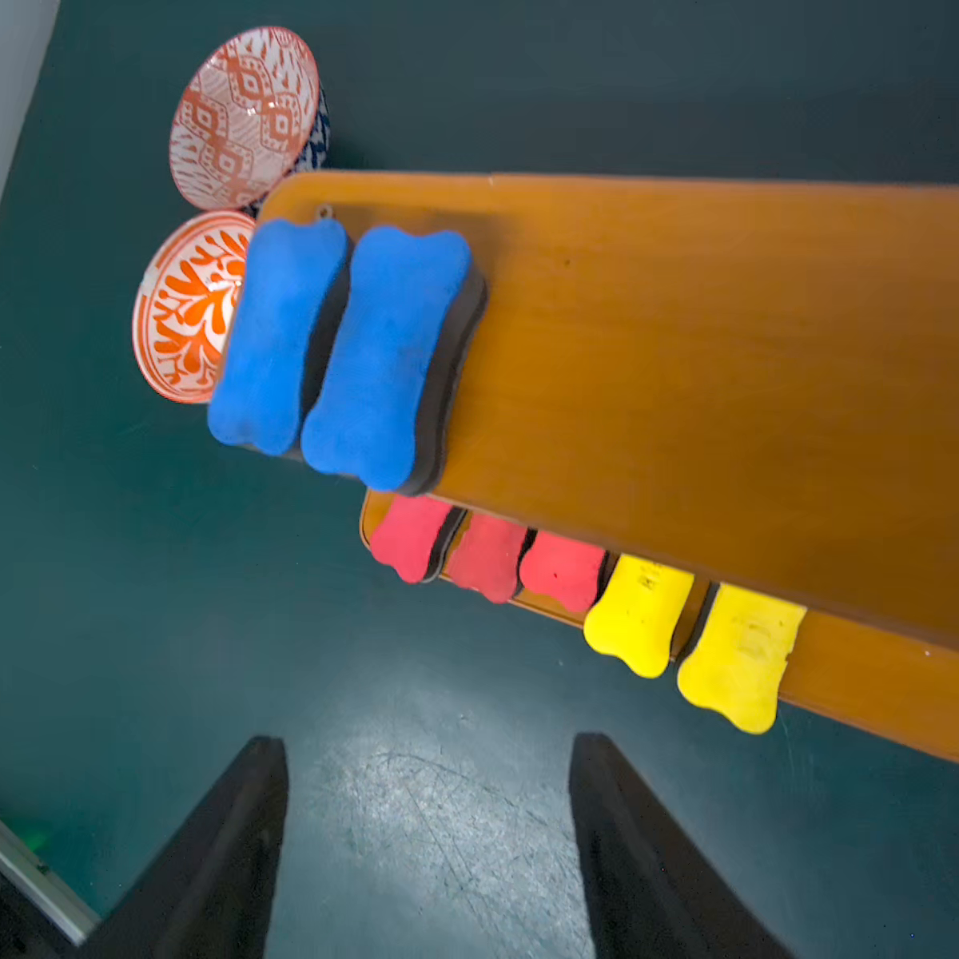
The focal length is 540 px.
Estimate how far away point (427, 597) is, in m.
0.31
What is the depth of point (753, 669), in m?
0.22
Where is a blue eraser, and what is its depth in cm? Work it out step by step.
Location: (298, 257)
Opposite edges: (253, 446), (309, 225)
Size in the image = √((309 − 253)² + (446 − 225)²) = 228 px
True size ≈ 6.9 cm
Depth = focal length × true size / size in the image = 540 × 6.9 / 228 = 16.3 cm
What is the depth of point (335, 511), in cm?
34.2
